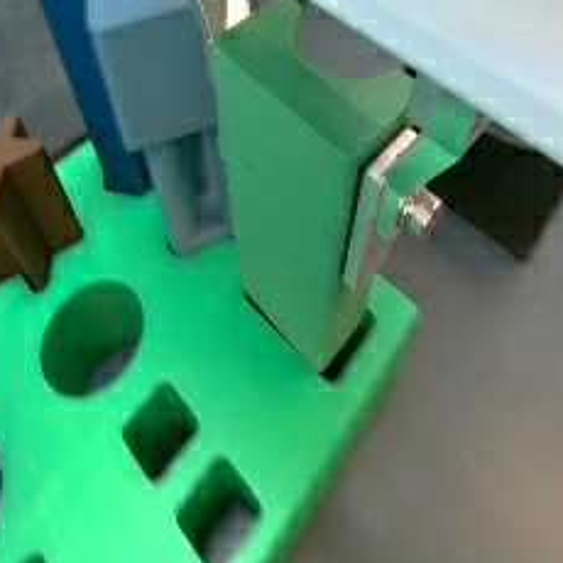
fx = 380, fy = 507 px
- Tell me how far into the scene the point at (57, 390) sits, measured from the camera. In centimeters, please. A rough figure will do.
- Approx. 20 cm.
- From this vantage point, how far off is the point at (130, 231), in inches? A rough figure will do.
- Approx. 9 in.
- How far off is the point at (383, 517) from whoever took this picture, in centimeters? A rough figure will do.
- Approx. 20 cm.
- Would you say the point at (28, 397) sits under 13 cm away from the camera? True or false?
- False.
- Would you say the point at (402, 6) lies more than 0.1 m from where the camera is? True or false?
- False.
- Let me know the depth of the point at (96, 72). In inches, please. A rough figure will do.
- Approx. 7 in.
